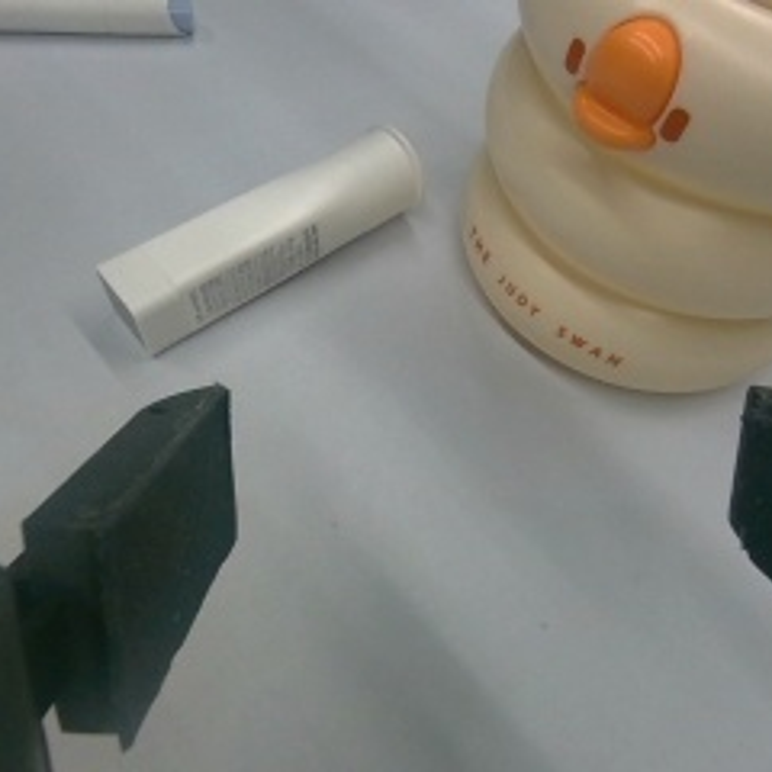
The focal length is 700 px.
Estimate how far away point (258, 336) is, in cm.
18.3
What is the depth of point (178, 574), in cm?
8.1
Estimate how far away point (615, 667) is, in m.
0.151
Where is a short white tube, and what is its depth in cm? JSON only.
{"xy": [181, 281], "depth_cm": 16.4}
